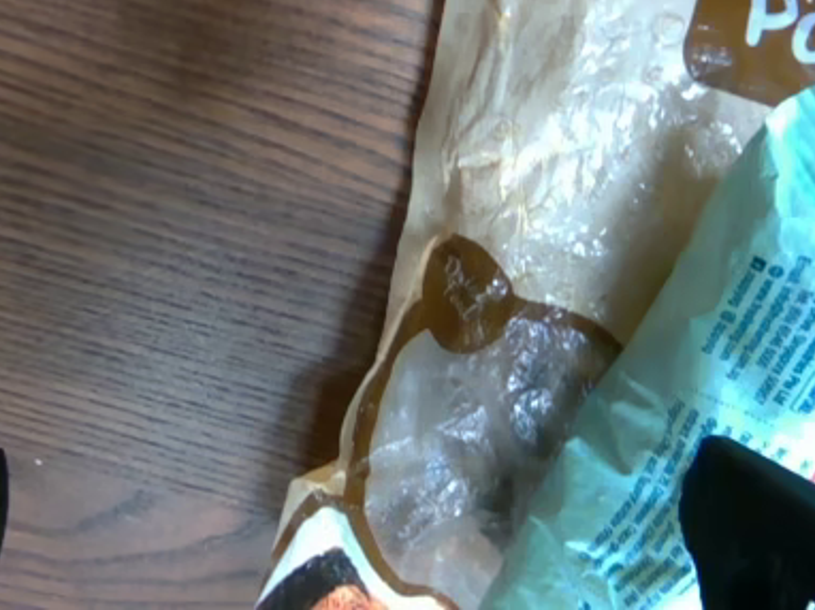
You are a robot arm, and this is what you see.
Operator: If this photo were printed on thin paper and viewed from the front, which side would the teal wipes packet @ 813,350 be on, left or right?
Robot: right
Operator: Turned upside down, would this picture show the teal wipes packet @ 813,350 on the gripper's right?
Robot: no
